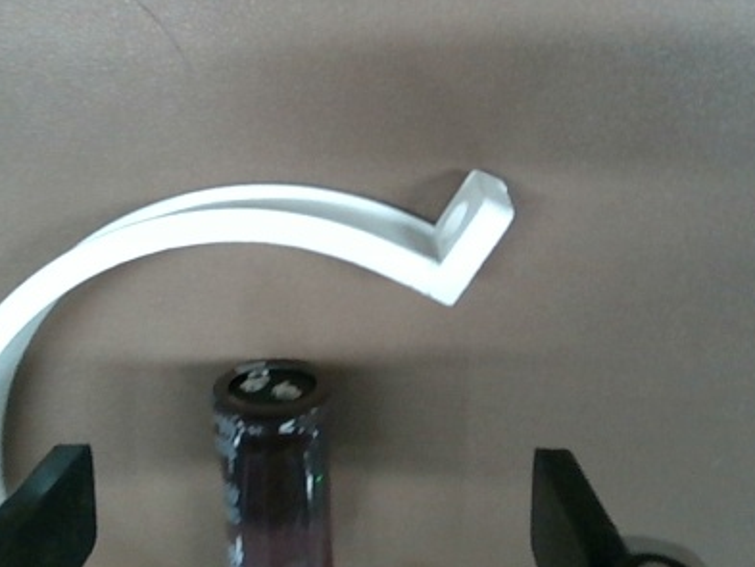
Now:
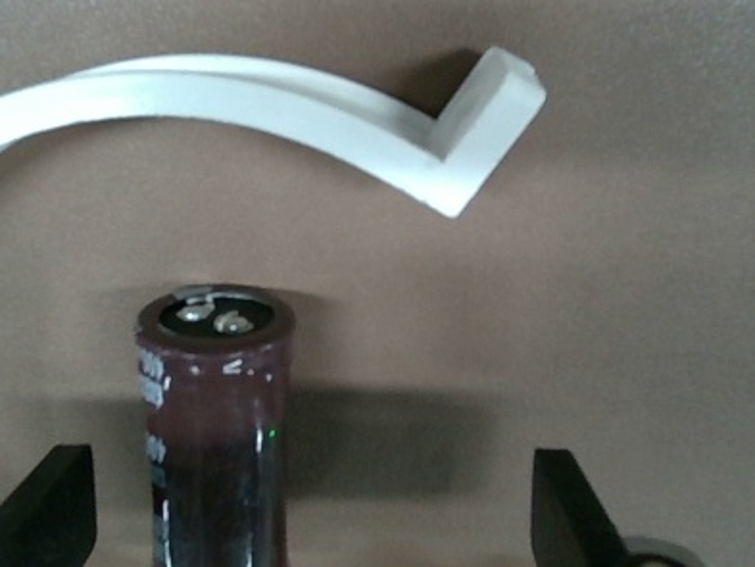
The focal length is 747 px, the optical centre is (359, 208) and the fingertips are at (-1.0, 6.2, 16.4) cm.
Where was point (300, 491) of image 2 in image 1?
[343, 524]
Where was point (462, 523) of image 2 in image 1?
[477, 548]
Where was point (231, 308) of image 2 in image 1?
[283, 379]
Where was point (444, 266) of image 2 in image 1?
[448, 336]
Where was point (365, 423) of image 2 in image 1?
[393, 467]
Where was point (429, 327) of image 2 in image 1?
[440, 386]
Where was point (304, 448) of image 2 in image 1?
[344, 489]
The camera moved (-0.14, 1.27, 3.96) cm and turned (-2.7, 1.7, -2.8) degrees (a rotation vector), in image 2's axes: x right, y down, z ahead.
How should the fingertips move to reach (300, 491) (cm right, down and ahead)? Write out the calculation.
In image 1: (343, 524)
Lens distortion: small
Without the rotation = (343, 524) rotated by (2.7, -1.7, 2.8) degrees = (307, 482)
Shift in y = 482 − 491 = -9 px, too small to triangulate
Depth by eye ≈ 16.5 cm
Right of the camera = (x − centre x) × depth ÷ focal length = (300 − 359) × 16.5 ÷ 747 = -1.3 cm
Down from the camera = (y − centre y) × depth ÷ focal length = (491 − 208) × 16.5 ÷ 747 = 6.3 cm
From the fingertips = (right, down, depth) − fingertips = (-1.3, 6.3, 16.5) − (-1.0, 6.2, 16.4) = (-0.3, 0.1, 0.1) cm
Is that point where the fingertips would close? yes
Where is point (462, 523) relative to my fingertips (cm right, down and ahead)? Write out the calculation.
In image 1: (477, 548)
Lens distortion: small
Without the rotation = (477, 548) rotated by (2.7, -1.7, 2.8) degrees = (437, 510)
Shift in x = 437 − 462 = -25 px
Pixels from centre = 437 − 359 = 78 px
Depth = (focal length × move right − pixels from centre × move ahead) ÷ shift = (747 × (-0.14) − 78 × 3.96) ÷ (-25) = (-104.58 − 308.88) ÷ (-25) = -413.46 ÷ (-25) = 16.5 cm
Right of the camera = (x − centre x) × depth ÷ focal length = (462 − 359) × 16.5 ÷ 747 = 2.3 cm
Down from the camera = (y − centre y) × depth ÷ focal length = (523 − 208) × 16.5 ÷ 747 = 7.0 cm
From the fingertips = (right, down, depth) − fingertips = (2.3, 7.0, 16.5) − (-1.0, 6.2, 16.4) = (3.3, 0.8, 0.1) cm
Is that point where the fingertips would close? maybe
